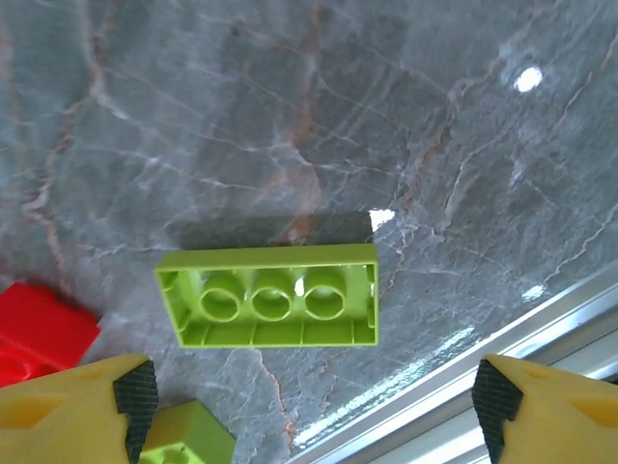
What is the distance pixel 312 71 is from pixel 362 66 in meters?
0.012

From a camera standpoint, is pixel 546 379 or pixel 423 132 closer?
pixel 546 379

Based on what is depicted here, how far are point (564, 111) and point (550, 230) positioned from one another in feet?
0.112

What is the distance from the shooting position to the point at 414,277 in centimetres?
12.0

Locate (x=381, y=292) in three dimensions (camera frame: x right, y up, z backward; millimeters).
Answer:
(23, -21, -123)

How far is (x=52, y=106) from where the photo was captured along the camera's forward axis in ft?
0.329

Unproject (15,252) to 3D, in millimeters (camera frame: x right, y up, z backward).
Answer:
(-100, -8, -125)

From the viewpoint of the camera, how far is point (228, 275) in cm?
11.5

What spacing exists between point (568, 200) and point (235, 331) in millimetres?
107

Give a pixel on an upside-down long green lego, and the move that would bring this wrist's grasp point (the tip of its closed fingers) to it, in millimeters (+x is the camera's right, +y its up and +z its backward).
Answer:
(268, 295), offset (-14, 14, -25)

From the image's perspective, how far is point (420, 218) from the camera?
110mm

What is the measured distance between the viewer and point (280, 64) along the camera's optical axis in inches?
3.61

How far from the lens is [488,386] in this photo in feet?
0.283

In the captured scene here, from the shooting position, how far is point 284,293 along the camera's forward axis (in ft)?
0.364

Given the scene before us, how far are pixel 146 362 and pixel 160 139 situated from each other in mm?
58

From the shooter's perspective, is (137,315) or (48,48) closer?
(48,48)

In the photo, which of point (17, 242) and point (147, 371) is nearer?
point (147, 371)

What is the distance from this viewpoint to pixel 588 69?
3.45 inches
